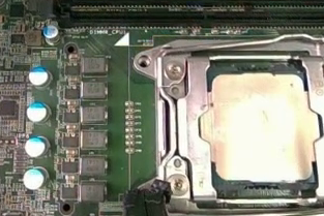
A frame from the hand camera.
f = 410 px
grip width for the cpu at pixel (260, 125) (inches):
1.9
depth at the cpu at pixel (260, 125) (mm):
167
